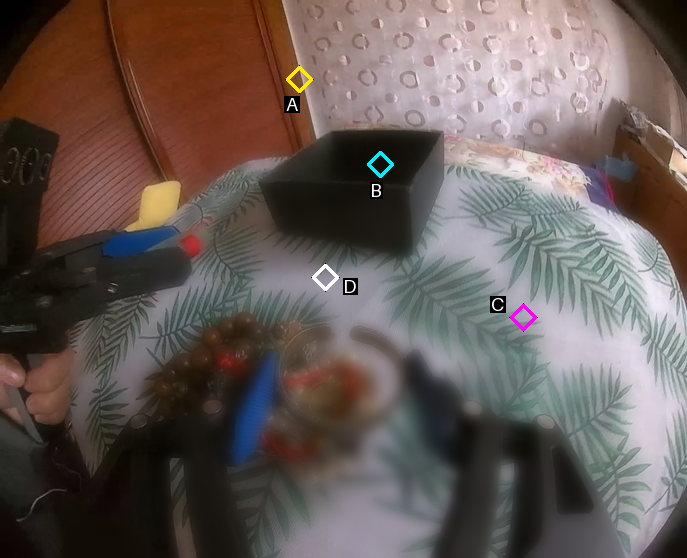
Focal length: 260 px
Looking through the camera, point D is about 19.0cm away.
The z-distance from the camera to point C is 13.4cm.
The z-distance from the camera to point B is 25.2cm.
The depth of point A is 166.1cm.
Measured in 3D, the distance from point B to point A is 218.5cm.
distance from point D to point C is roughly 13.8cm
